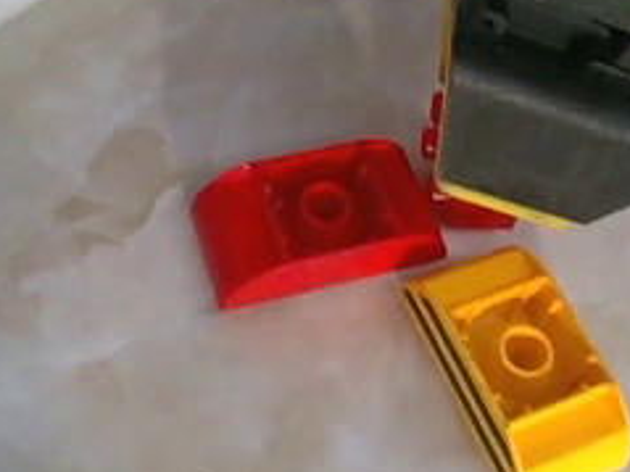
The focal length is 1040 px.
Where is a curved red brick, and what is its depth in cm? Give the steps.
Pixel: (317, 220)
Opposite edges: (300, 152), (331, 286)
Apparent size = sqrt((331 - 300)^2 + (286 - 152)^2) = 138 px
Actual size ≈ 3.6 cm
Distance = focal length * actual size / apparent size = 1040 * 3.6 / 138 = 27.1 cm
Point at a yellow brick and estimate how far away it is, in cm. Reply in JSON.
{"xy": [520, 367], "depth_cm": 25.0}
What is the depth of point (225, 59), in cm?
31.9
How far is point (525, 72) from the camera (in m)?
0.20
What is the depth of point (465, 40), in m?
0.20
